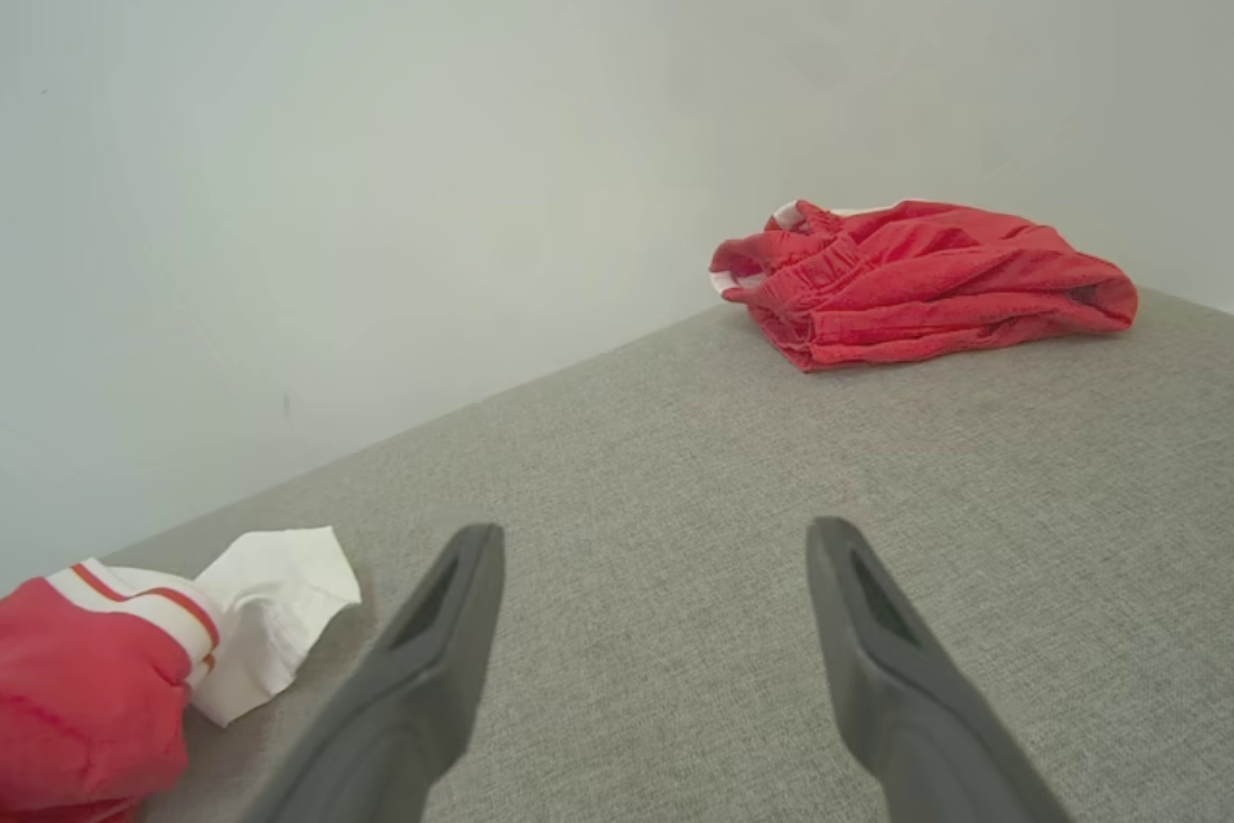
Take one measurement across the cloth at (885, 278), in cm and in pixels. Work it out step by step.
Physical size ≈ 18.5 cm
Opposite edges: (719, 292), (1102, 261)
Size in pixels = √((1102 − 719)² + (292 − 261)²) = 384 px
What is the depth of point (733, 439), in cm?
32.2
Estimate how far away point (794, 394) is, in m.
0.34
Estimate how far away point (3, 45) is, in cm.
45.1
